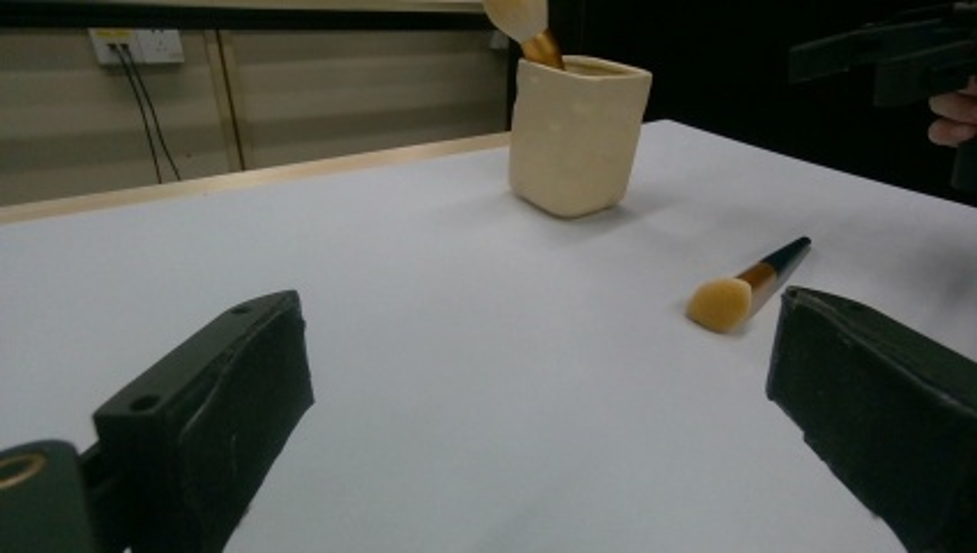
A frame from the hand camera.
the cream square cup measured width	10 centimeters
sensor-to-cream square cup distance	36 centimeters
